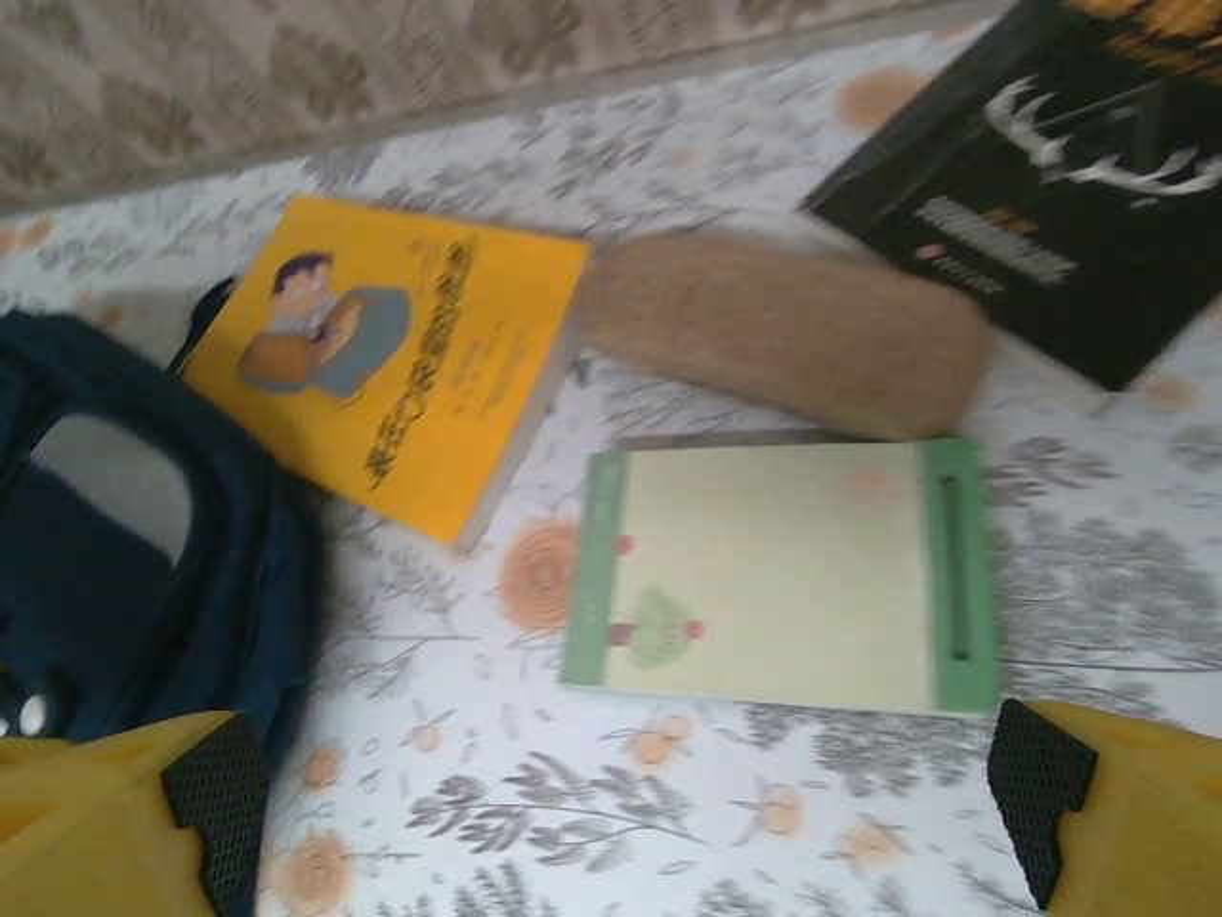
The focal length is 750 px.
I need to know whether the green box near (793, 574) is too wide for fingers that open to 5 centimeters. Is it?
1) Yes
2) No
1
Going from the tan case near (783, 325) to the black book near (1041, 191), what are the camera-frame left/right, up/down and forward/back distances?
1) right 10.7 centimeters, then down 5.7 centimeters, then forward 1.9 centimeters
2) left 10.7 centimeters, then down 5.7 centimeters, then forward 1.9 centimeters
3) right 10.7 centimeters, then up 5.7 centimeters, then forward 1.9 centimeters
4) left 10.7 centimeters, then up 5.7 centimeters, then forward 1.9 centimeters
3
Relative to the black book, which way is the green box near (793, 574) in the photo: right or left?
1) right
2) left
2
